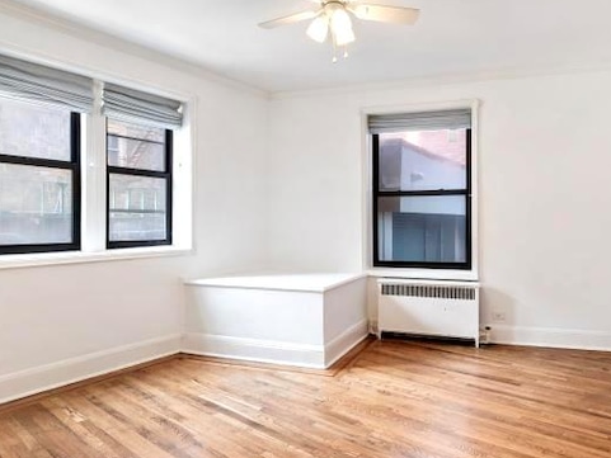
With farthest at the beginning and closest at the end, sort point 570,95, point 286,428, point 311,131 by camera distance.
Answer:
point 311,131, point 570,95, point 286,428

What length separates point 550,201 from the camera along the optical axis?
3.94 m

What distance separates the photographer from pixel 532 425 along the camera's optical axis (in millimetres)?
2440

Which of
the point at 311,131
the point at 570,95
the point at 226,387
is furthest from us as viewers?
the point at 311,131

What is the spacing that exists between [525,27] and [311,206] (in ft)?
8.34

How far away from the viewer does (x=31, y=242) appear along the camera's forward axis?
333 cm

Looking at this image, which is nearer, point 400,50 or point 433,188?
point 400,50

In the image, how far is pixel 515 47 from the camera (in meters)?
3.52

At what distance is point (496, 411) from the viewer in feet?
8.67

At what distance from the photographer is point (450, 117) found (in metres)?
4.31

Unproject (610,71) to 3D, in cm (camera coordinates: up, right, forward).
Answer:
(132, 255, 373)

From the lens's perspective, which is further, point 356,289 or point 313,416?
point 356,289

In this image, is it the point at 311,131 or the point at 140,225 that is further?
the point at 311,131

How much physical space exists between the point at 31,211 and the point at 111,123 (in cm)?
90

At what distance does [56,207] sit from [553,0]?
356cm

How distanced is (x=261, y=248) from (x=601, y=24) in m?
3.51

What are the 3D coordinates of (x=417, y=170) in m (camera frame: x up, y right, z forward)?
(0.58, 1.12, 4.61)

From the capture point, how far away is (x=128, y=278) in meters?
3.68

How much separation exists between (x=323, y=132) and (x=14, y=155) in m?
2.66

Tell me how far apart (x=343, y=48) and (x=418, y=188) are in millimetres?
1592

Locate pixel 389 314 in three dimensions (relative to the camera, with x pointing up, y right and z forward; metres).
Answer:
(-0.80, 0.79, 4.33)

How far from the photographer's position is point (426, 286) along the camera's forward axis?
4.21m

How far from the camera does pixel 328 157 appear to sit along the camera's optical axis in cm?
479
